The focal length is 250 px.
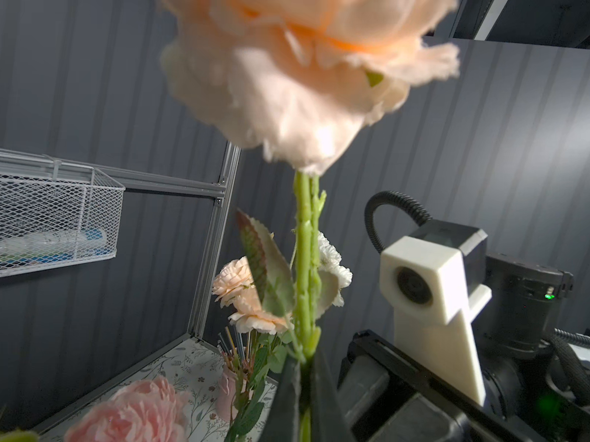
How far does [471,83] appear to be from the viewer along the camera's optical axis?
0.560 meters

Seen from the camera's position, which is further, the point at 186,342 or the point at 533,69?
the point at 186,342

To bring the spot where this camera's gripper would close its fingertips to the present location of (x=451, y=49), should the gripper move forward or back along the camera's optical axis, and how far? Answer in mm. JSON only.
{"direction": "back", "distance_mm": 35}

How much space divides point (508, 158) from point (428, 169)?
16.5 cm

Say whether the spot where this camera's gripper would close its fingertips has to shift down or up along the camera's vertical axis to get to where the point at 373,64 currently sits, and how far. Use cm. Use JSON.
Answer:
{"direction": "up", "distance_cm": 8.3}

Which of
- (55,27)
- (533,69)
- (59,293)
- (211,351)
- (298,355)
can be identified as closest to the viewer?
(298,355)

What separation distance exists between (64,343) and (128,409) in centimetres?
50.6

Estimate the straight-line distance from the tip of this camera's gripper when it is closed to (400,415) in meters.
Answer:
0.062

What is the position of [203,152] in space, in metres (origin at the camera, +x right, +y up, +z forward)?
(-0.250, 0.177, 0.692)

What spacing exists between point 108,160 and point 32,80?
0.470 ft

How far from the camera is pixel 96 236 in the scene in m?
0.387

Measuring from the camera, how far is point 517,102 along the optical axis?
0.532 meters

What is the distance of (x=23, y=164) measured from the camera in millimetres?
361

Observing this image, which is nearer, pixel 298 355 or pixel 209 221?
pixel 298 355

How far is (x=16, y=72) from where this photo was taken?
1.127 ft

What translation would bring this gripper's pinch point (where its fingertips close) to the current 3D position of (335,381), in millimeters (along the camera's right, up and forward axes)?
(114, -379, 613)

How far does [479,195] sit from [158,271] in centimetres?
81.9

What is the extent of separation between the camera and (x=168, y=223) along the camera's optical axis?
2.145 ft

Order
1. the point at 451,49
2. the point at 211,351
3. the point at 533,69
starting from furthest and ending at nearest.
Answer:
1. the point at 211,351
2. the point at 533,69
3. the point at 451,49

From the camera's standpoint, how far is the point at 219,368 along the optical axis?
27.84 inches

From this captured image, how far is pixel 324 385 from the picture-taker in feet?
0.239

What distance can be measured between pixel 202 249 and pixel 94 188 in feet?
1.560

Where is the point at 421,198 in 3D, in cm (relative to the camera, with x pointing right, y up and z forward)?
(31.7, 5.3, 60.8)

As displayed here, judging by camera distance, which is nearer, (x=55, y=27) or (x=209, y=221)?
(x=55, y=27)

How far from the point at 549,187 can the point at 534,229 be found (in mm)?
90

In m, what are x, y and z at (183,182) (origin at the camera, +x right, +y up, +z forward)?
(-0.278, 0.091, 0.629)

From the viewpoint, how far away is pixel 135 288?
0.616 metres
